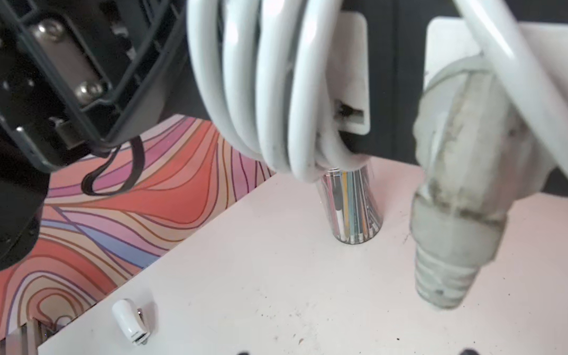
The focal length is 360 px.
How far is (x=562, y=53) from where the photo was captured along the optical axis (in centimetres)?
6.5

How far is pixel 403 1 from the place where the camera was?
80 mm

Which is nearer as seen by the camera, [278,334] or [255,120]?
[255,120]

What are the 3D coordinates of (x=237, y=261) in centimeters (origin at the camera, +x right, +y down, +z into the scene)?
(-6.9, 12.5, 59.8)

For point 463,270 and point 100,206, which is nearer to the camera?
point 463,270

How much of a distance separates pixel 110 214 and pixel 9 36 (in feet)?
1.80

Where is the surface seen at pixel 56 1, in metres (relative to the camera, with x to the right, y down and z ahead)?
(-0.077, -0.058, 0.141)

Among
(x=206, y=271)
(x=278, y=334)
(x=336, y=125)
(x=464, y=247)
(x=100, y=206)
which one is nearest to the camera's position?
(x=464, y=247)

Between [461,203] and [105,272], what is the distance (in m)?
0.72

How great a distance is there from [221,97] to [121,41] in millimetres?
66

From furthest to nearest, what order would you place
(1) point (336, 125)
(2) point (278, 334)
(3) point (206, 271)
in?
(3) point (206, 271)
(2) point (278, 334)
(1) point (336, 125)

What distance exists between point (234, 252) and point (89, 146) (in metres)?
0.47

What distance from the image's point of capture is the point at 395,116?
0.320 ft

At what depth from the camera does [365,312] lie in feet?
1.50

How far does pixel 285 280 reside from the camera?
540 millimetres

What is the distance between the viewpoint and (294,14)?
0.09 metres

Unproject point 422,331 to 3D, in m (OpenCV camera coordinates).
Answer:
(0.169, 0.176, 0.412)

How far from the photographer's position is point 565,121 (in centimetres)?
5.8

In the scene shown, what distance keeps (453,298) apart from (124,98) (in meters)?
0.13

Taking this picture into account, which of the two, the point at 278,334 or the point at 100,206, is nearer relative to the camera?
the point at 278,334

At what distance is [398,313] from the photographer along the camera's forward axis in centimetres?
43.9

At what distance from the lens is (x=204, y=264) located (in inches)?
24.36

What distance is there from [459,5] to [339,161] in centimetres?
5.6
